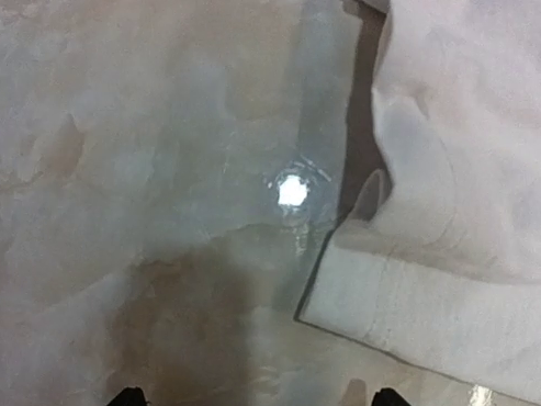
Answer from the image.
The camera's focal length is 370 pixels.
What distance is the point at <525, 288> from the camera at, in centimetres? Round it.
About 11 cm from the camera.

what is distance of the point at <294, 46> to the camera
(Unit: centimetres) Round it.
That's 12 cm.

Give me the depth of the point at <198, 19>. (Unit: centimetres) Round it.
12 cm, roughly.

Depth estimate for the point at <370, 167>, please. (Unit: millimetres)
The depth is 114 mm.

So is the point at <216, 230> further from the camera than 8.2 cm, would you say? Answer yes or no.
yes

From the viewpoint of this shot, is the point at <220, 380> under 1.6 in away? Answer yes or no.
no

